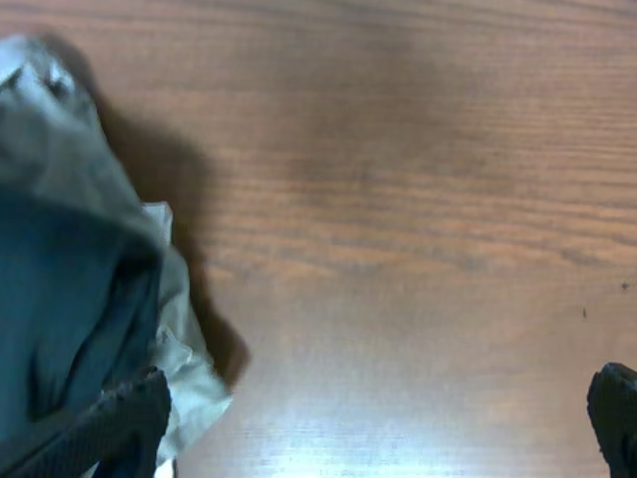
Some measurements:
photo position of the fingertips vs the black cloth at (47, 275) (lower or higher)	lower
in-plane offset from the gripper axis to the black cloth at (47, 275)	5.3 inches to the left / 0.9 inches down
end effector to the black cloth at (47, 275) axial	3.2 inches
